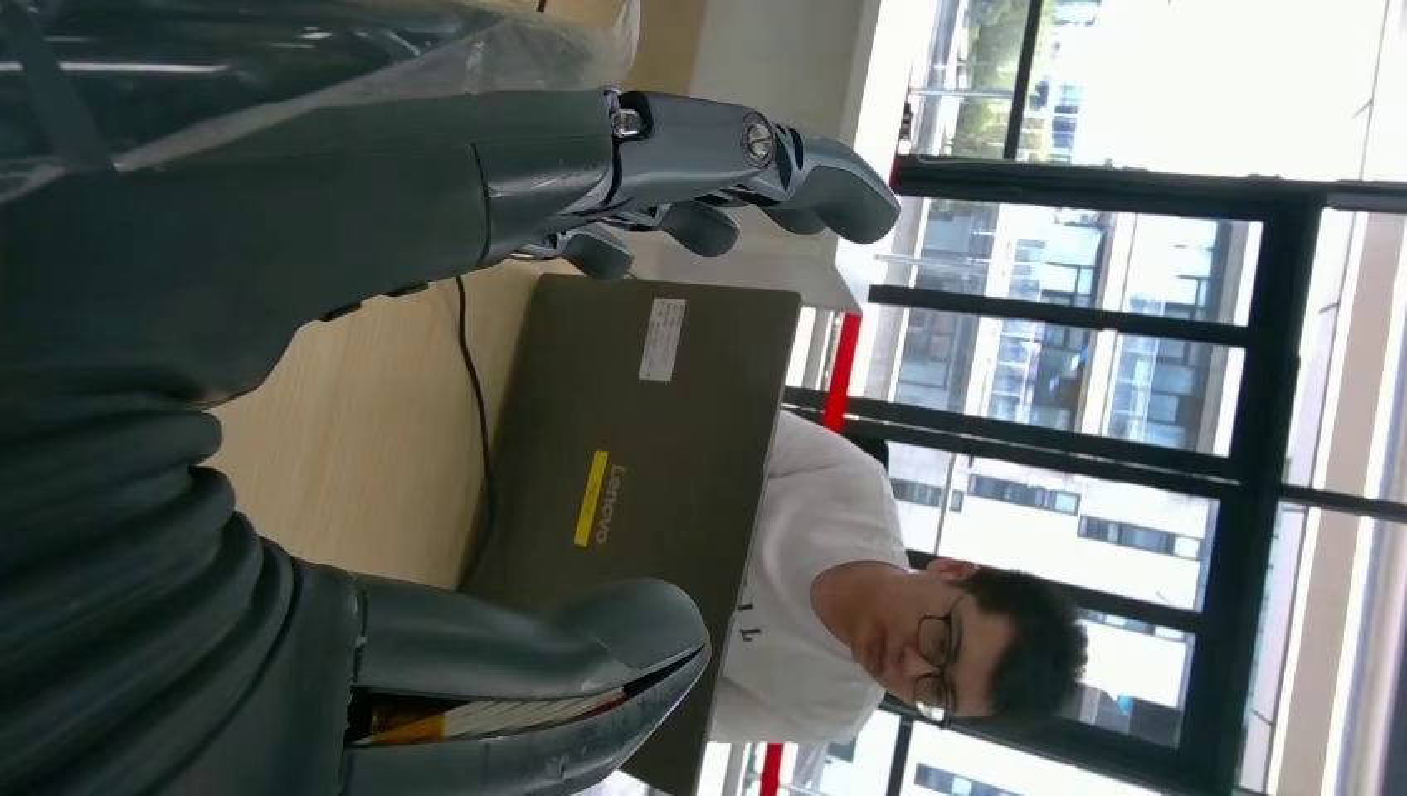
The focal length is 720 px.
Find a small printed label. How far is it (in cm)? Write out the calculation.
Pixel: (666, 314)
Endpoints: (654, 380), (670, 299)
Apparent span = √((670 − 654)² + (380 − 299)²) = 83 px
Physical span ≈ 5.3 cm
Depth = focal length × physical span / apparent span = 720 × 5.3 / 83 = 46.0 cm
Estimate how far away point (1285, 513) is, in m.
1.735
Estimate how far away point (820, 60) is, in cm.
55.6
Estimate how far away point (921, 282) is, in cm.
215.6
